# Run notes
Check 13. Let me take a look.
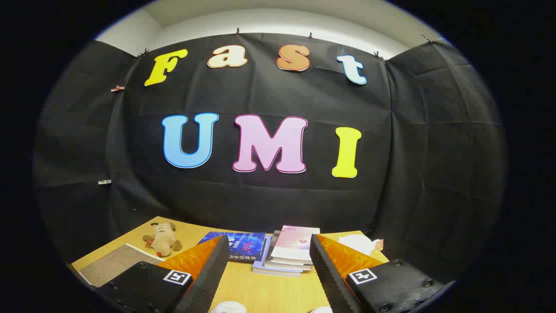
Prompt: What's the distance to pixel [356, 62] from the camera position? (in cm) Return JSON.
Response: {"value_cm": 81.5}

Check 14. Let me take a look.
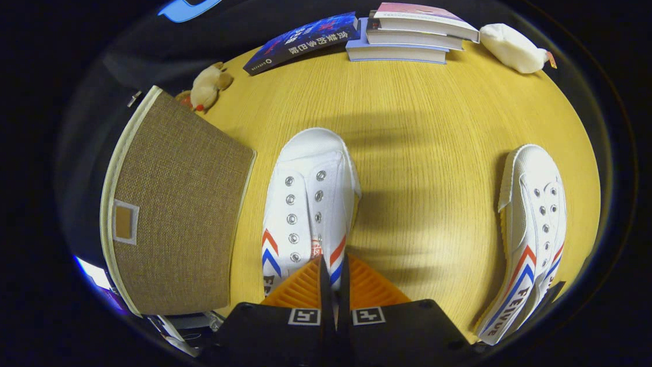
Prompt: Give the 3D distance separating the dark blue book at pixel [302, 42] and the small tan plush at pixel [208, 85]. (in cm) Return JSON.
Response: {"value_cm": 27.6}

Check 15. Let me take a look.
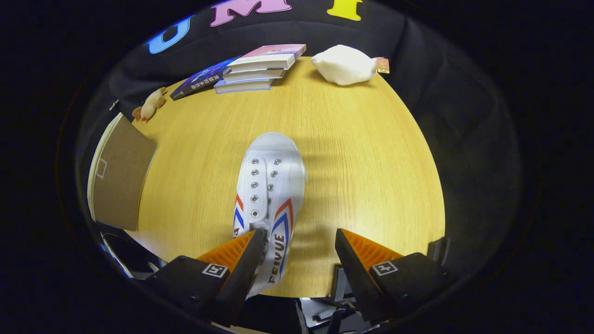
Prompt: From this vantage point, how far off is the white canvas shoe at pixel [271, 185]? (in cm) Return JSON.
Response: {"value_cm": 17.6}

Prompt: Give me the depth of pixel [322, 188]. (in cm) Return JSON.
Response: {"value_cm": 20.9}

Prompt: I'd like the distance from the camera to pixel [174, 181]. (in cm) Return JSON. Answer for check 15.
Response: {"value_cm": 22.3}

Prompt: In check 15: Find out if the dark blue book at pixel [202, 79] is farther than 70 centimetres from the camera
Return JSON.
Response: {"value": false}

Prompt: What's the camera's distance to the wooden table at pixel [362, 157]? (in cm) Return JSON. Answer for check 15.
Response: {"value_cm": 22.9}

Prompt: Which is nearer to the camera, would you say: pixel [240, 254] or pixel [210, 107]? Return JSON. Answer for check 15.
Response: {"value": "pixel [240, 254]"}

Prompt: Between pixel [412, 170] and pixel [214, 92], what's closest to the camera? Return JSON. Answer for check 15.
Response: {"value": "pixel [412, 170]"}

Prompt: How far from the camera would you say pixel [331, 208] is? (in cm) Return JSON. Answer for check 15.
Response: {"value_cm": 19.5}

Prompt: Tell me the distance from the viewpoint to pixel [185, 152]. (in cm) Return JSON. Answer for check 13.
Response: {"value_cm": 78.2}

